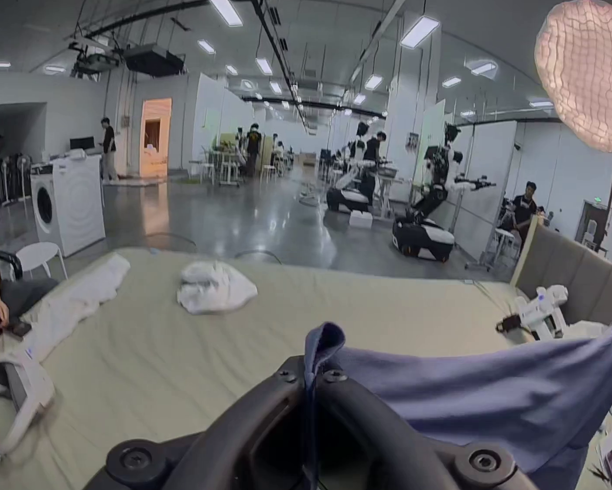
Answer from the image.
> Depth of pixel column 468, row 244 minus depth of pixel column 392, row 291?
1.91 m.
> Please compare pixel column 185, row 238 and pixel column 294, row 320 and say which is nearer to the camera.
Pixel column 294, row 320.
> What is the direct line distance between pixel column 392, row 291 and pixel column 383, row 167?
3.49 m.
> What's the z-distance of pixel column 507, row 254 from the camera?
3.43 m.
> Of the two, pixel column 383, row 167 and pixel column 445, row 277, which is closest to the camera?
Pixel column 445, row 277.
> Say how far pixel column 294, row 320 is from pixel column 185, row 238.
2.05 m.
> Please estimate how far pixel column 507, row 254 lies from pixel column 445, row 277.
2.56 m.
